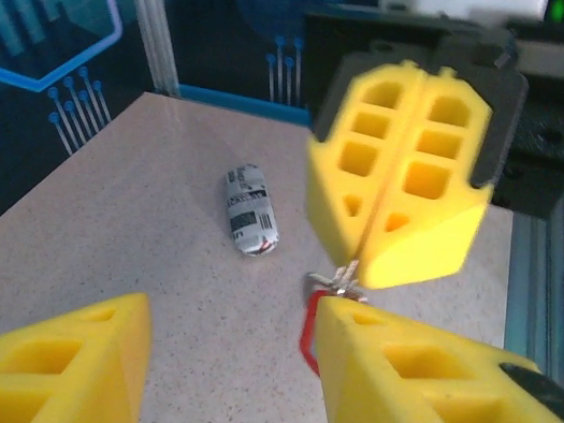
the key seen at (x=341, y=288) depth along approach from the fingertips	1.9cm
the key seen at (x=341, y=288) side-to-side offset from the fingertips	Right 3.0cm
